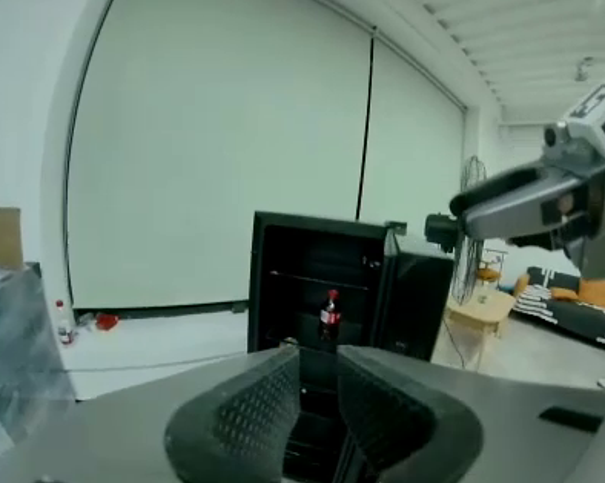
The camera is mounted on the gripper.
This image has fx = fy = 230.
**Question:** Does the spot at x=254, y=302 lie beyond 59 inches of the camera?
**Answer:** no

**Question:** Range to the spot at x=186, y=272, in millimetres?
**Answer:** 1166

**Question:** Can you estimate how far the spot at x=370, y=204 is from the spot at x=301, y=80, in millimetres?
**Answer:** 1011

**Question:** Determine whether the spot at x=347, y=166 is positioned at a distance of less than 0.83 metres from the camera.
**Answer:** no

